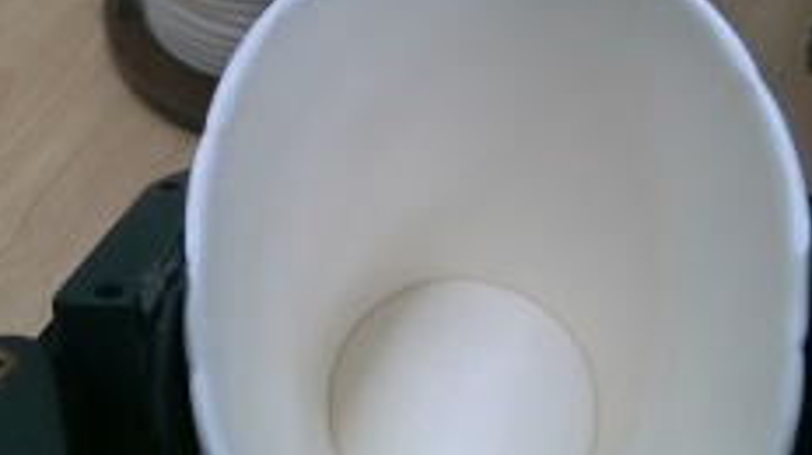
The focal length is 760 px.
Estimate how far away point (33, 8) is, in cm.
26.9
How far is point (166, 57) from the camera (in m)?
0.251
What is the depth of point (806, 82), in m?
0.309
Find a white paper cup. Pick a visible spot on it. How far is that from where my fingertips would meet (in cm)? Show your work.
Where the fingertips would meet: at (453, 257), depth ≈ 11.4 cm
White paper cup: at (498, 229), depth ≈ 13.0 cm
Ahead = object depth − fingertip depth = 13.0 − 11.4 = 1.6 cm
Right of the fingertips ≈ 0.9 cm
Down from the fingertips ≈ -0.4 cm
Total distance = √(ahead² + right² + down²) = √(1.6² + 0.9² + (-0.4)²) = 1.9 cm
